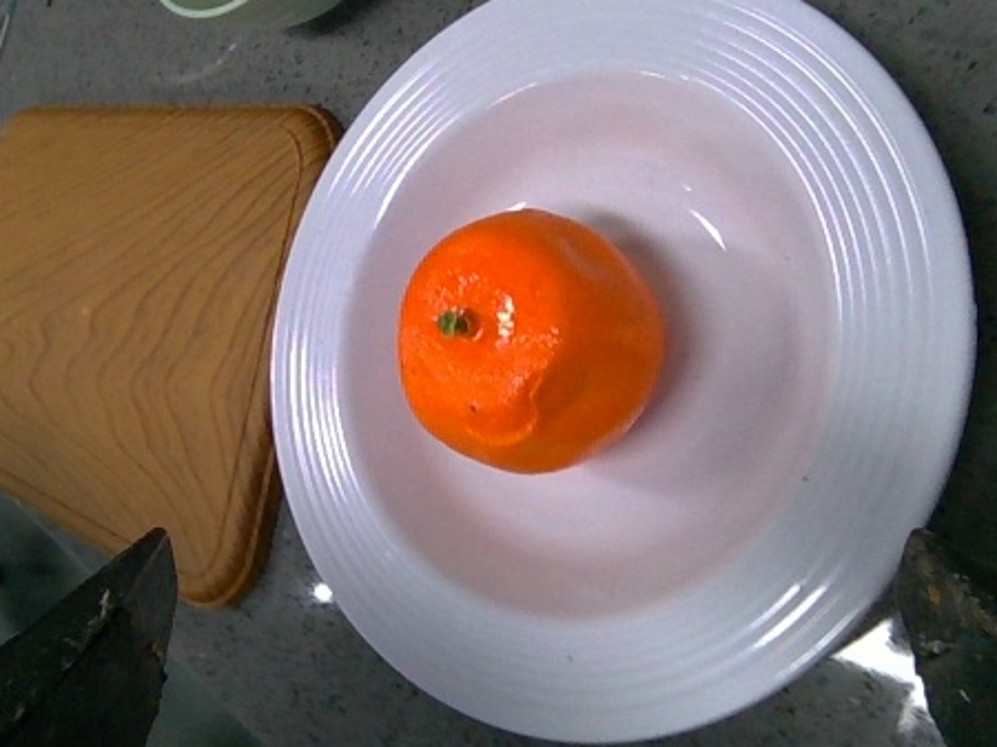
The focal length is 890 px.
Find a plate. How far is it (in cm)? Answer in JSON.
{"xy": [845, 169], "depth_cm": 20.8}
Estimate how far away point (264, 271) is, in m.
0.36
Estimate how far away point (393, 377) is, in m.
0.30
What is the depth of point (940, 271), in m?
0.19
